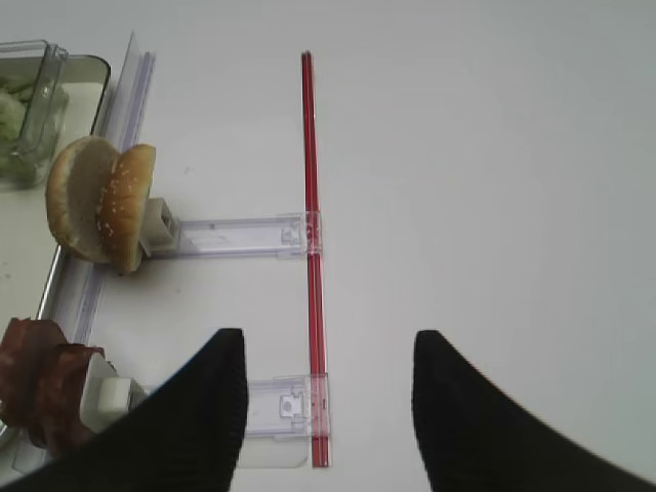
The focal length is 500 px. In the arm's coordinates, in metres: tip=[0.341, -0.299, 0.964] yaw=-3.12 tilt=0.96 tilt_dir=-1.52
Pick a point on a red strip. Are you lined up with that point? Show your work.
Red strip: pixel (315, 294)
Going straight down, the gripper lands at: (342, 486)
Error right in the image: about -0.018 m
Error up in the image: about 0.127 m
Image right, in the arm's axes = (cos(yaw), sin(yaw)) = (cos(-3.12), sin(-3.12)) = (-1.000, -0.022)
Image up, in the arm's axes = (-sin(yaw), cos(yaw)) = (0.022, -1.000)
Move = error right * image right + error up * image up = -0.018 * (-1.000, -0.022) + 0.127 * (0.022, -1.000) = (0.021, -0.127) m
Goal = tip + move = (0.341, -0.299) + (0.021, -0.127) = (0.362, -0.426) m
Distance to move = sqrt(0.021^2 + (-0.127)^2) = 0.129 m
Lined up (within 0.02 m)? 0.129 >= 0.02, so no
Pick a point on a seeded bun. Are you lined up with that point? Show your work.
Seeded bun: pixel (124, 197)
Going straight down, the gripper lands at: (342, 486)
Error right in the image: about -0.135 m
Error up in the image: about 0.157 m
Image right, in the arm's axes = (cos(yaw), sin(yaw)) = (cos(-3.12), sin(-3.12)) = (-1.000, -0.022)
Image up, in the arm's axes = (-sin(yaw), cos(yaw)) = (0.022, -1.000)
Move = error right * image right + error up * image up = -0.135 * (-1.000, -0.022) + 0.157 * (0.022, -1.000) = (0.138, -0.154) m
Goal = tip + move = (0.341, -0.299) + (0.138, -0.154) = (0.479, -0.453) m
Distance to move = sqrt(0.138^2 + (-0.154)^2) = 0.207 m
Lined up (within 0.02 m)? 0.207 >= 0.02, so no
